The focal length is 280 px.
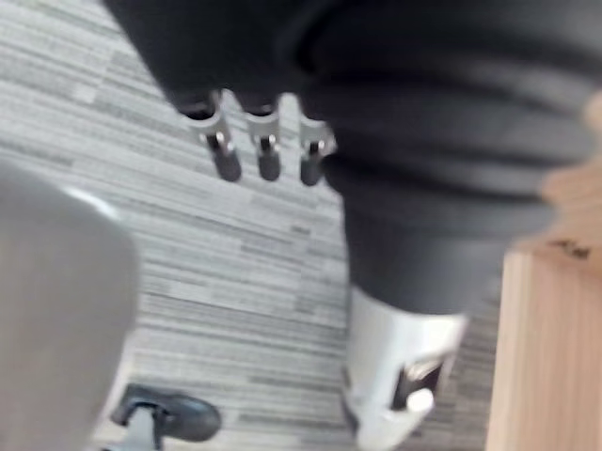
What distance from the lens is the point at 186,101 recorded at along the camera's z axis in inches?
2.80

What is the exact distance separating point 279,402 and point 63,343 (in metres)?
0.492

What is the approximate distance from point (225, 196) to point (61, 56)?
39.4 cm

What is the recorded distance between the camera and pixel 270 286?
590 millimetres

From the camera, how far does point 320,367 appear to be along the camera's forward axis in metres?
0.598

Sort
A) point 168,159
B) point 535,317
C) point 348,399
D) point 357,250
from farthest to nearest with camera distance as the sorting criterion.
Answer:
point 535,317
point 168,159
point 348,399
point 357,250

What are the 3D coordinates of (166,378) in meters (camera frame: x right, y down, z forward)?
(-0.252, 0.258, 0.509)

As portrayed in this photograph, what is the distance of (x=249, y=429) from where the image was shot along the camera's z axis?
21.24 inches

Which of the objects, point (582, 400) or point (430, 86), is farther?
point (582, 400)

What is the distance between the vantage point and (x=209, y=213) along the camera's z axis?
0.573 metres

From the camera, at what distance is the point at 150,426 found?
46.9cm

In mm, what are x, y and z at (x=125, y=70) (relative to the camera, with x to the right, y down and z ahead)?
(-360, -323, 565)

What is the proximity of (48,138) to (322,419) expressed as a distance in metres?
0.743

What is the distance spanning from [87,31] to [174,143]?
0.270 metres

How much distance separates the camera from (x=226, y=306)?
0.558 m

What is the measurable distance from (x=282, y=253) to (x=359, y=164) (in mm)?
565

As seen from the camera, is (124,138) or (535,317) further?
(535,317)

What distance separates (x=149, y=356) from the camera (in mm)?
506

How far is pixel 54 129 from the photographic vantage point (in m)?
0.512

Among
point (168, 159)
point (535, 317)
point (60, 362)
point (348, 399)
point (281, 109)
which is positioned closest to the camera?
point (348, 399)

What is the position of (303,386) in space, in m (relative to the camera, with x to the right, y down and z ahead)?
(-0.009, 0.312, 0.582)

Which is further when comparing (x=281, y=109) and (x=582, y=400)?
(x=582, y=400)
